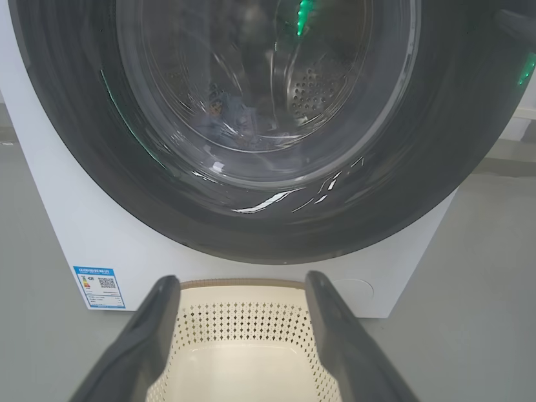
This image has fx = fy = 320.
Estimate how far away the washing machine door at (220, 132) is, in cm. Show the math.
Physical size ~ 47.2 cm
Edges: (57, 132), (501, 132)
Size in pixels = 501 - 57 = 444 px
Depth = focal length * physical size / size in pixels = 320 * 47.2 / 444 = 34.0 cm
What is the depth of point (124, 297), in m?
0.549
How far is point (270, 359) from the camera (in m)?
0.535
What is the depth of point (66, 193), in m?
0.418
